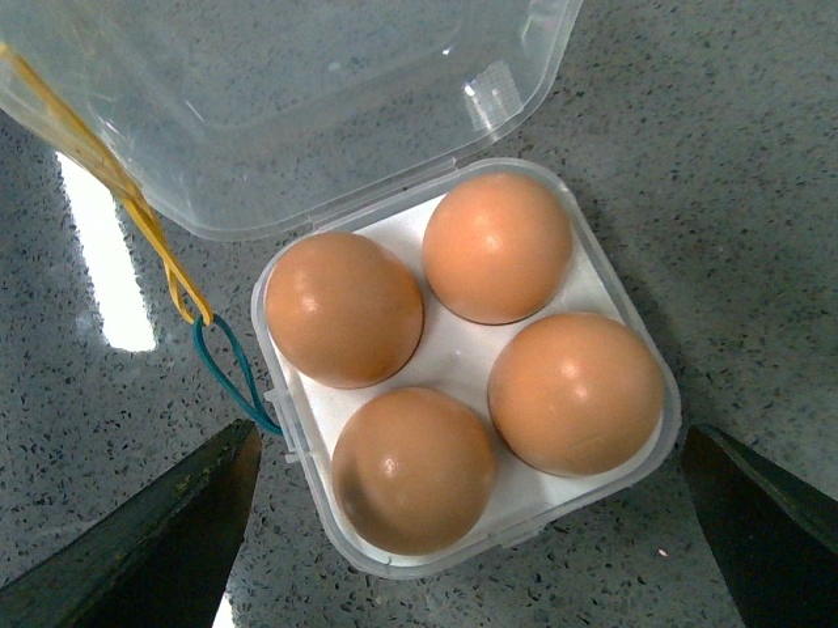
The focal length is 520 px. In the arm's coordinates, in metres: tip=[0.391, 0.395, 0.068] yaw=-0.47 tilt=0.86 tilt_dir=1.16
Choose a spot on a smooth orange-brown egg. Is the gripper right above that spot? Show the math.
Smooth orange-brown egg: at (413, 469)
Where the gripper would land: (459, 448)
Gap right in the image ≈ -0.010 m
Gap up in the image ≈ -0.005 m
Image right, in the arm's axes = (cos(yaw), sin(yaw)) = (cos(-0.47), sin(-0.47)) = (0.892, -0.453)
Image up, in the arm's axes = (-sin(yaw), cos(yaw)) = (0.453, 0.892)
Move = gap right × image right + gap up × image up = -0.010 × (0.892, -0.453) + (-0.005) × (0.453, 0.892) = (-0.011, 0.000) m
New position = tip + move = (0.391, 0.395) + (-0.011, 0.000) = (0.380, 0.395) m
Length of the move = √((-0.011)² + 0.000²) = 0.011 m
Lined up (within 0.02 m)? 0.011 < 0.02, so yes
